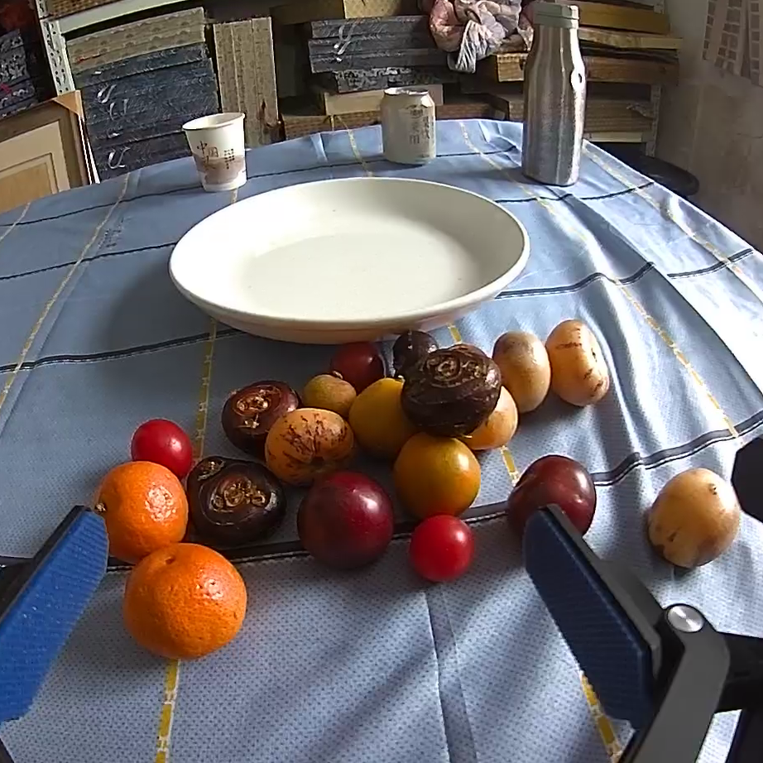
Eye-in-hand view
A pointer held at the steel bottle seen at (554, 94) should indicate the paper cup. Which way in the image does it aim horizontally, right or left? Answer: left
Placing a thin print of this photo face up on a lightbox and looking down, which side would the paper cup appear on: right or left? Answer: left
Sorting by position in the frame with the highest in the image listed first, which of the small red tomato seen at (440, 547) or the steel bottle seen at (554, 94) comes first? Answer: the steel bottle
Reading this photo right to left, which comes first, the steel bottle seen at (554, 94) or the dark plum? Answer: the steel bottle
If someone denied that the steel bottle seen at (554, 94) is farther from the camera than the dark plum, would they be right or wrong? Answer: wrong
Reading the photo row by row from the bottom, which of the dark plum or the steel bottle seen at (554, 94) would you reach first? Answer: the dark plum
